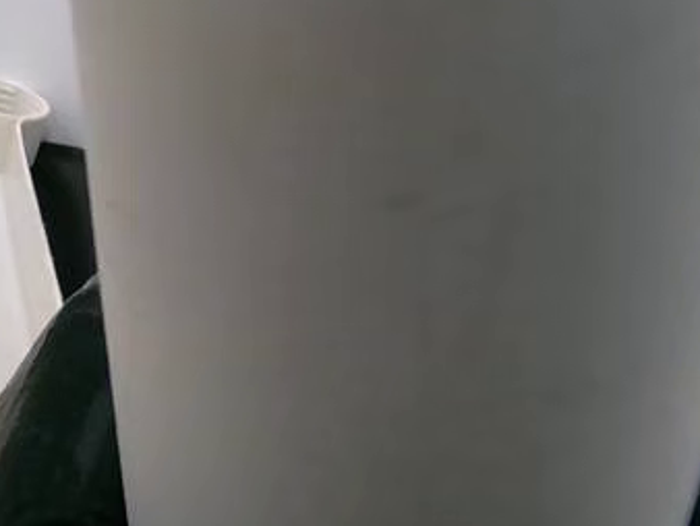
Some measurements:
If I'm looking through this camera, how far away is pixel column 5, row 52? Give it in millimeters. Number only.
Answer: 451
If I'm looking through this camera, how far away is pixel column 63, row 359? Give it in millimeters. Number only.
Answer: 65
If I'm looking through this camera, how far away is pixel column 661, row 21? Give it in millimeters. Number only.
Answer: 50
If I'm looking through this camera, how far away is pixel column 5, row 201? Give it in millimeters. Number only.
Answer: 466
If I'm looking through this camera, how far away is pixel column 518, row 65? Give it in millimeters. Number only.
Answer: 49
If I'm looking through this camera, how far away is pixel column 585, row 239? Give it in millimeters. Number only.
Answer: 55
